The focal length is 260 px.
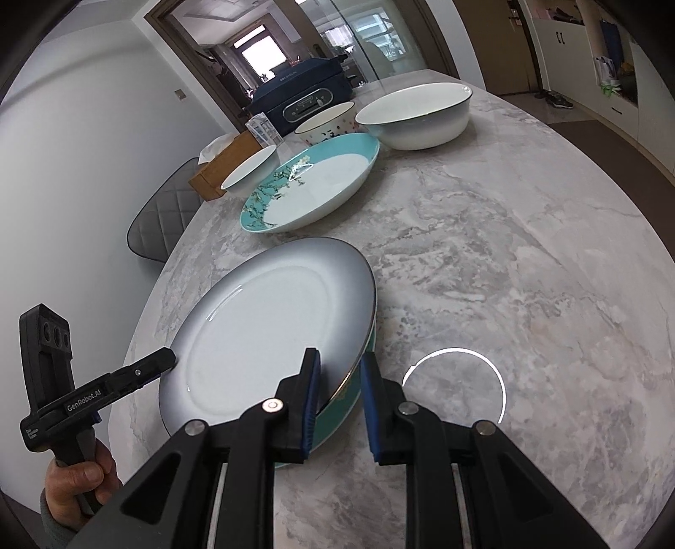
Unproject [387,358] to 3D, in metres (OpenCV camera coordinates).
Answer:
(0.031, 0.041, 0.157)

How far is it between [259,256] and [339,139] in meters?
0.233

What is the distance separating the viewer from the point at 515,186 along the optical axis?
0.179 metres

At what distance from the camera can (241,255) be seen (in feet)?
1.100

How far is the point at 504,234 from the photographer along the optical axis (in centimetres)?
16.1

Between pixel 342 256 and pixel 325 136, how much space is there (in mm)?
270

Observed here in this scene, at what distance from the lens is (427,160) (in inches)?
10.22

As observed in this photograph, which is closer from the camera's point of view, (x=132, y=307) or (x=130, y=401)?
(x=130, y=401)

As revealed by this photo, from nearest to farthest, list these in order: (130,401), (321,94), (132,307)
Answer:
(130,401) < (321,94) < (132,307)

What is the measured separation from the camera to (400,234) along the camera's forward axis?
0.213 meters

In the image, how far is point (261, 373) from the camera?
167 mm

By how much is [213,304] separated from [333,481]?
197 millimetres

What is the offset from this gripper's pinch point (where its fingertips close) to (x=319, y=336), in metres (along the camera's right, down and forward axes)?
(-0.012, -0.010, 0.025)

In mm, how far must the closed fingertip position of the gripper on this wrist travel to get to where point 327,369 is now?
8

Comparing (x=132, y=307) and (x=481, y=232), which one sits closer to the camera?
(x=481, y=232)

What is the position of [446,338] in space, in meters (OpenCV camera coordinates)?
(0.066, 0.027, 0.145)

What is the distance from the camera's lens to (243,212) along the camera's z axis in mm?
330

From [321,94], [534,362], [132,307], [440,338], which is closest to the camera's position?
[534,362]

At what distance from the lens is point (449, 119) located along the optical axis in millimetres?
212

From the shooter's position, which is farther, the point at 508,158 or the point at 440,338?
the point at 508,158

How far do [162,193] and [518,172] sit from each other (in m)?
1.107

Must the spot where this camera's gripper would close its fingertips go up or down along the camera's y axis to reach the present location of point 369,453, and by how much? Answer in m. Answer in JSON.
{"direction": "down", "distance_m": 0.055}

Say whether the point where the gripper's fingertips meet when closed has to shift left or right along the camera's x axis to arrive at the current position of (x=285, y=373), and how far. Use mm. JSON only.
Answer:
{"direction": "left", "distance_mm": 34}

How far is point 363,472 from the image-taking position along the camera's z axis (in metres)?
0.121

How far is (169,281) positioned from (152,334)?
128 millimetres

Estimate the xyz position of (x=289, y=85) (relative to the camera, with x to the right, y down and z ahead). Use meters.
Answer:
(-0.138, -0.592, 0.552)

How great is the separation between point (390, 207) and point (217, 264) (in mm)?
268
